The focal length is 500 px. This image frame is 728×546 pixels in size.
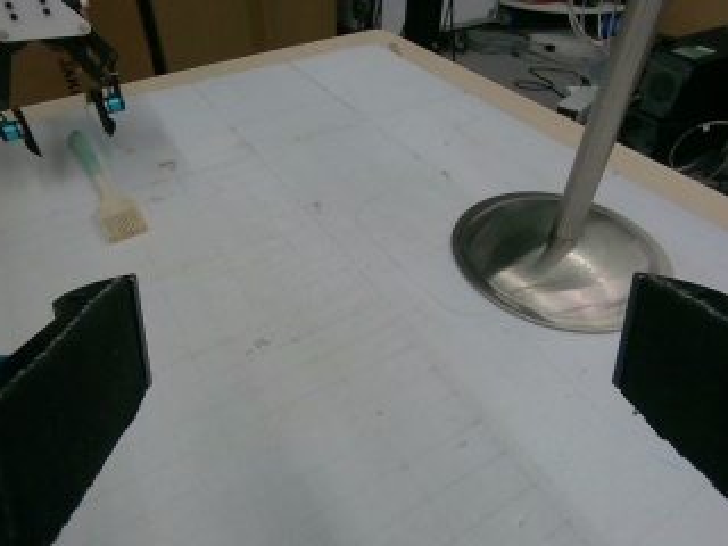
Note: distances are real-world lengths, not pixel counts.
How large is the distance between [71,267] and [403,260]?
24.0 centimetres

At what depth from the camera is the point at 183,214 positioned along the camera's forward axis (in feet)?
1.277

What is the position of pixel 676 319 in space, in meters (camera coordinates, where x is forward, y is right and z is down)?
(0.082, 0.050, 0.007)

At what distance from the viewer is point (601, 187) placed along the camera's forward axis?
42.5 cm

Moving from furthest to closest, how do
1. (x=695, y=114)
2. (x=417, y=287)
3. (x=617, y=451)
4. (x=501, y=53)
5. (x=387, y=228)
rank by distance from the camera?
(x=501, y=53) > (x=695, y=114) > (x=387, y=228) > (x=417, y=287) > (x=617, y=451)

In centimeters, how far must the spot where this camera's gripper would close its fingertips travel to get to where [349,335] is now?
19.3

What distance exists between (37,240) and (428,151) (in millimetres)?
340

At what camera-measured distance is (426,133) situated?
1.615 ft

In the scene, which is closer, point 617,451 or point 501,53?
point 617,451

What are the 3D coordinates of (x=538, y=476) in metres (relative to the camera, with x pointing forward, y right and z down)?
(0.242, 0.082, 0.097)

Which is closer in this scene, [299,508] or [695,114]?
[299,508]

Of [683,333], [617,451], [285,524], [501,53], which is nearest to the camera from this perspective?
[683,333]

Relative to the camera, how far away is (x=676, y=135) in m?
1.515

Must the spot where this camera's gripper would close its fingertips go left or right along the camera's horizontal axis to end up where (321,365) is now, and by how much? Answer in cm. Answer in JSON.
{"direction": "left", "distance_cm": 2.5}

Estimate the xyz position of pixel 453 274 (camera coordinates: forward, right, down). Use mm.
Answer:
(344, 61, 1)

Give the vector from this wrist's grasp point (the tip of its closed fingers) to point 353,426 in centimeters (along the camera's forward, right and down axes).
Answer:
(14.5, -0.6, 7.4)

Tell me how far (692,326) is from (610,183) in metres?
0.394

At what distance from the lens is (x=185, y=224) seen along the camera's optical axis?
0.381 metres

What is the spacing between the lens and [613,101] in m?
0.278

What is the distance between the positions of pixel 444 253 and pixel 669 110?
1430 mm

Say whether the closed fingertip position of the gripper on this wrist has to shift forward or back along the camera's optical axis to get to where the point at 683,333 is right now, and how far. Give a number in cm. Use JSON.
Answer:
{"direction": "back", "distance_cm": 3.2}

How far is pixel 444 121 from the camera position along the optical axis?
508 mm

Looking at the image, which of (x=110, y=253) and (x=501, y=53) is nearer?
(x=110, y=253)

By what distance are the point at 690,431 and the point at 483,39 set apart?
2.734 m

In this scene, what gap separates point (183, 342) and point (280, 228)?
0.399ft

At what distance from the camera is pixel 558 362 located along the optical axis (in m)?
0.292

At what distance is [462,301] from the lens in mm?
325
